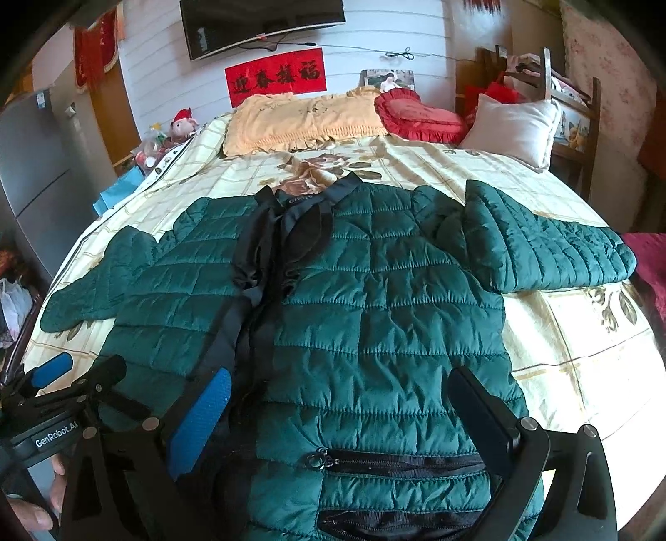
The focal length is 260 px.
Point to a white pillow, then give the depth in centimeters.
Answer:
[512, 129], 56.2 centimeters

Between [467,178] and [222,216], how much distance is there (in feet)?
1.562

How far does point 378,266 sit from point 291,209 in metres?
0.153

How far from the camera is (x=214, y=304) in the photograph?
23.6 centimetres

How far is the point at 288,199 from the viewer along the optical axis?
0.369m

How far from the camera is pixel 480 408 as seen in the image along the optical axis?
0.241 feet

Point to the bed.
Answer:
(583,354)

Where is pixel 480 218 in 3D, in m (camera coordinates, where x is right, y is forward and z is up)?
(0.152, 0.231, 0.081)

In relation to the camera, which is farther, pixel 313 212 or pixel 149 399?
pixel 313 212

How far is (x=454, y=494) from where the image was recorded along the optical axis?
0.112 m

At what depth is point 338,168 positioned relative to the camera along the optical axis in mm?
514

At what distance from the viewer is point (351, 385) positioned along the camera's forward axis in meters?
0.170

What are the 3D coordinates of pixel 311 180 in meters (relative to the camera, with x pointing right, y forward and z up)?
(-0.049, 0.479, 0.230)

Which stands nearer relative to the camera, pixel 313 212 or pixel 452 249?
pixel 452 249

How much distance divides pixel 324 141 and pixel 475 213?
80.3cm

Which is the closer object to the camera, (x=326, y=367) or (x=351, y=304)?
(x=326, y=367)

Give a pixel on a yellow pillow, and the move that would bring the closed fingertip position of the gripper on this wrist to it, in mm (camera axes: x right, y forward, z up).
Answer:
(300, 121), offset (-139, 700, 716)

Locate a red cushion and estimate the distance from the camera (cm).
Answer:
[421, 115], 76.6 cm

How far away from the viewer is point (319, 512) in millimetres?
114

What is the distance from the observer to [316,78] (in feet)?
2.962

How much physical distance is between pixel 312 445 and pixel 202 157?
42.59 inches
